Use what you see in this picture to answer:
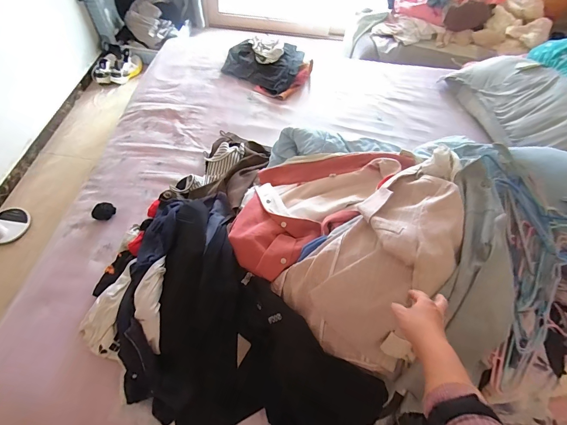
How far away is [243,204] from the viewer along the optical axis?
98.3cm

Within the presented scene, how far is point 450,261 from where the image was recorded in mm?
679

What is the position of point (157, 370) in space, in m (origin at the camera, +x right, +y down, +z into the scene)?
(-0.319, 0.399, 0.786)

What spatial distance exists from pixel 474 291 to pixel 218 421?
0.660 m

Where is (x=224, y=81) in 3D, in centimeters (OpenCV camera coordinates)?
(-27.8, -60.4, 146.2)

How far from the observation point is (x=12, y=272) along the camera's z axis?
4.770 feet

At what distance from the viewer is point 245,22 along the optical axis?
8.031 feet

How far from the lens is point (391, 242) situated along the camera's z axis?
0.718 metres

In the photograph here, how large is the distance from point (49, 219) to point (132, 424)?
127.3 centimetres

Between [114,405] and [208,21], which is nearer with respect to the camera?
[114,405]

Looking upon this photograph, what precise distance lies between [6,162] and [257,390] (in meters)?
1.657

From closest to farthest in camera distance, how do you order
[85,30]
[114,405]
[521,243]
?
[114,405] → [521,243] → [85,30]

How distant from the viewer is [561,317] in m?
0.917

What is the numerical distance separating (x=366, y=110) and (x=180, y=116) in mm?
804

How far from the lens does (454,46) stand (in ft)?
5.865

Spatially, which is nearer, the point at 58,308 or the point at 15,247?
the point at 58,308

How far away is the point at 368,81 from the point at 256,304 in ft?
4.087

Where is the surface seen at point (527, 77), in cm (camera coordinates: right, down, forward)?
(96.1, -53.4, 135.9)

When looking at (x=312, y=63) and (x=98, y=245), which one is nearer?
(x=98, y=245)

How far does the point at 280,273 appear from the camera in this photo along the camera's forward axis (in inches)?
32.24

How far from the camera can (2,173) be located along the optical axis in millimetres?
1491

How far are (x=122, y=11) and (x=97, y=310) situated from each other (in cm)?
209.1

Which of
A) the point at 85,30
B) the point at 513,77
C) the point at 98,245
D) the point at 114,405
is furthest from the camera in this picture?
the point at 85,30
